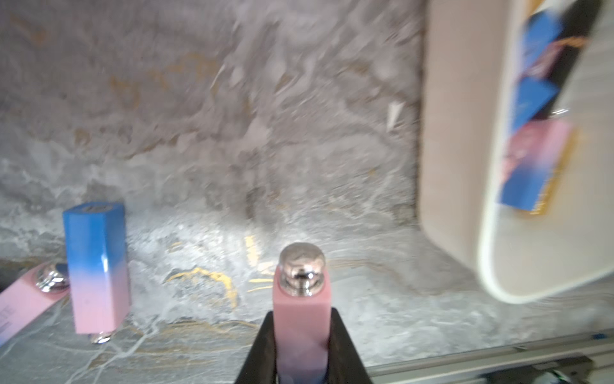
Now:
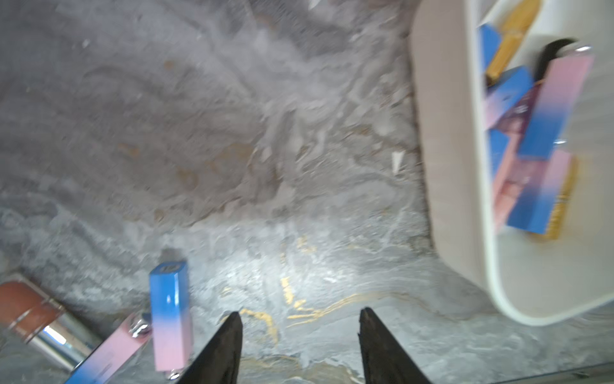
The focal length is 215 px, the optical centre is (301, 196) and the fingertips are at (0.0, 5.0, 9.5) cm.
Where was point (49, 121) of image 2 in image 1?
out of view
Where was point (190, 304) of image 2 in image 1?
[128, 257]
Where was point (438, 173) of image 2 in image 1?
[439, 130]
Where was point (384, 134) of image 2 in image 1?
[383, 78]
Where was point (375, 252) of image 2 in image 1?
[355, 218]
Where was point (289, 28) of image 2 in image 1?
out of view
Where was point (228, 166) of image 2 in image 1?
[184, 84]
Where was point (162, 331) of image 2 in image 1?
[83, 286]
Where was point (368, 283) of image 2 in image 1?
[344, 250]
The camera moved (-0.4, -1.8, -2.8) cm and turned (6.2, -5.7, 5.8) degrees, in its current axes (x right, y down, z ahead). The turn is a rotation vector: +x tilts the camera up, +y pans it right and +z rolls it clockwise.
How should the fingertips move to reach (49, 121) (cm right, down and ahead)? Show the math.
Match in image 1: out of view, so can't triangulate
Depth by eye ≈ 14.0 cm
Right of the camera ≈ -16.4 cm
Down from the camera ≈ -4.6 cm
From the fingertips = (right, down, depth) - fingertips = (-16.4, -4.6, 14.0) - (0.0, 5.0, 9.5) = (-16.4, -9.6, 4.5) cm
Between the fingers? no
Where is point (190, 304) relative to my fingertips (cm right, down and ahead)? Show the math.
Match in image 1: (128, 257)
Lens distortion: small
With the camera's turn undone = (128, 257) rotated by (-6.2, 5.7, -5.8) degrees = (163, 294)
Disparity in x = 163 - 190 = -27 px
Pixels from centre = 163 - 301 = -138 px
Depth = (focal length × move right - pixels from centre × move ahead) / disparity = (215 × (-0.4) - (-138) × (-2.8)) / (-27) = (-86 - 386.4) / (-27) = -472.4 / (-27) = 17.5 cm
Right of the camera ≈ -9.0 cm
Down from the camera ≈ 8.2 cm
From the fingertips = (right, down, depth) - fingertips = (-9.0, 8.2, 17.5) - (0.0, 5.0, 9.5) = (-9.0, 3.2, 8.0) cm
Between the fingers? no
